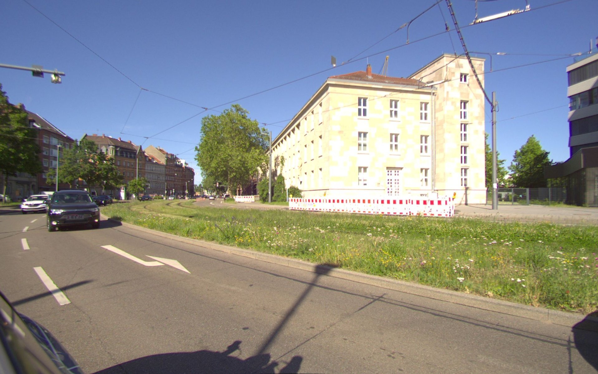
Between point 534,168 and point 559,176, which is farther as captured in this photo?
point 534,168

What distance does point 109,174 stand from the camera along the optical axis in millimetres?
59660

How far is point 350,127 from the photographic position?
104 feet

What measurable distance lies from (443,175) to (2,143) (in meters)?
45.7

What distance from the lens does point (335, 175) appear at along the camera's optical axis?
31.1m

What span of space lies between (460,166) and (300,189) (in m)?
19.5

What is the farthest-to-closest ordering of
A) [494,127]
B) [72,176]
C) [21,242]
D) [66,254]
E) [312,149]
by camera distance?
[72,176] → [312,149] → [494,127] → [21,242] → [66,254]

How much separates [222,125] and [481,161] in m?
40.1

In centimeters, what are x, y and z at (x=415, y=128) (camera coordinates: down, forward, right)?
(-600, 3335, 1299)

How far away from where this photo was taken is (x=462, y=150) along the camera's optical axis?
3304 centimetres

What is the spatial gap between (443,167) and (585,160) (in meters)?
12.7

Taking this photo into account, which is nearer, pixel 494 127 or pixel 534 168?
pixel 494 127

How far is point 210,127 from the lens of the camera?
52.6 metres

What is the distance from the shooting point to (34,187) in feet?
229

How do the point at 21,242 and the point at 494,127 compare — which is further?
the point at 494,127

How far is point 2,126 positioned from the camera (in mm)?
36011

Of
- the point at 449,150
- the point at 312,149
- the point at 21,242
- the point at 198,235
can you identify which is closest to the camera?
the point at 198,235

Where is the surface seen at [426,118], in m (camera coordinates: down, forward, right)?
(-7.18, 33.95, 14.46)

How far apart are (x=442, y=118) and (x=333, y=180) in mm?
13401

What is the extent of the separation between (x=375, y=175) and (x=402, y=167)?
325 cm

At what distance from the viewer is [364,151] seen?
1268 inches

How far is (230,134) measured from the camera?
58.4 m

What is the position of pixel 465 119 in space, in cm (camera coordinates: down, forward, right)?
(-686, 3328, 1829)
